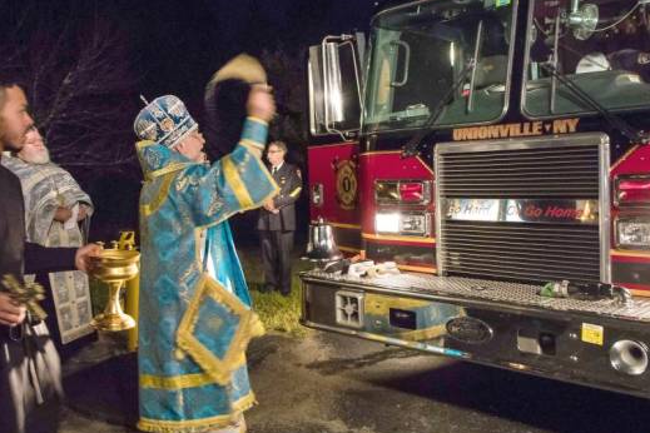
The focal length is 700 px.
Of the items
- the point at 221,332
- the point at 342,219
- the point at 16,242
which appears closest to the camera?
the point at 16,242

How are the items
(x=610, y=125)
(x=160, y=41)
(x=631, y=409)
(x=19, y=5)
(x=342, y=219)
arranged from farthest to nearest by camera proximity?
(x=160, y=41), (x=19, y=5), (x=342, y=219), (x=631, y=409), (x=610, y=125)

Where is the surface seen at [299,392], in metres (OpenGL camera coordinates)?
(-0.17, -1.17, -4.72)

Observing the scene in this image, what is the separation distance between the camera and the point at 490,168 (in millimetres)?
4071

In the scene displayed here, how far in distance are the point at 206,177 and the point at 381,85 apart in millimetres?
2335

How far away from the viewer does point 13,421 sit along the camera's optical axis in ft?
7.54

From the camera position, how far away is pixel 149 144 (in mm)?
3184

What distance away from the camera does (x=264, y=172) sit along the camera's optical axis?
2930 mm

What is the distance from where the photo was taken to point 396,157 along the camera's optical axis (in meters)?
4.58

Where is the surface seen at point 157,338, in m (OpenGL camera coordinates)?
(-0.74, -0.54, -3.09)

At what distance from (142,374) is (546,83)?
2.72 m

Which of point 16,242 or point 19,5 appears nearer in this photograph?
point 16,242

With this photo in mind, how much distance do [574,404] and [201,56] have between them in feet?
79.4

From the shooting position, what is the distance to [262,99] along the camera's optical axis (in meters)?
2.93

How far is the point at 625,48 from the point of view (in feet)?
13.7

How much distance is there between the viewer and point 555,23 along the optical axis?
163 inches

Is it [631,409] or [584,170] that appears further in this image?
[631,409]

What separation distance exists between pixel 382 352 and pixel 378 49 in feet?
7.81

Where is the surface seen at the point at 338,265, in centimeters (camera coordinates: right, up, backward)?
(9, -32, -462)

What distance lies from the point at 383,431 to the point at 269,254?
4.14 m

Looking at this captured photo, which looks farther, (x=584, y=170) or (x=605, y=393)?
(x=605, y=393)

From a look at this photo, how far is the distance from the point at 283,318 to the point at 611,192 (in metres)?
3.71

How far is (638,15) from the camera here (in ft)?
13.6
